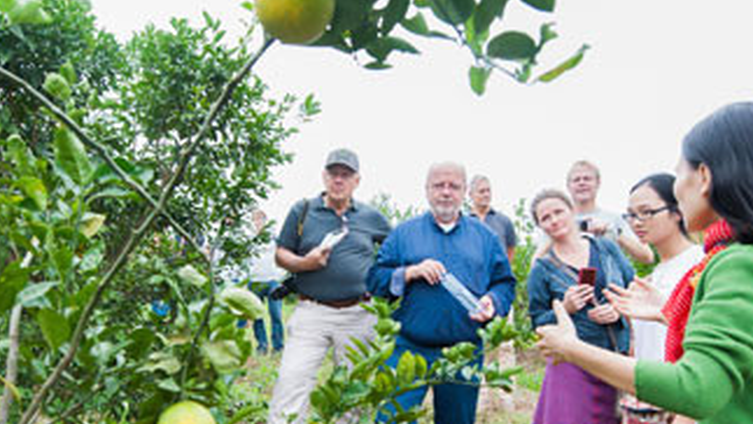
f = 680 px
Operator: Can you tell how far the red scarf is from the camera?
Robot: 5.1 ft
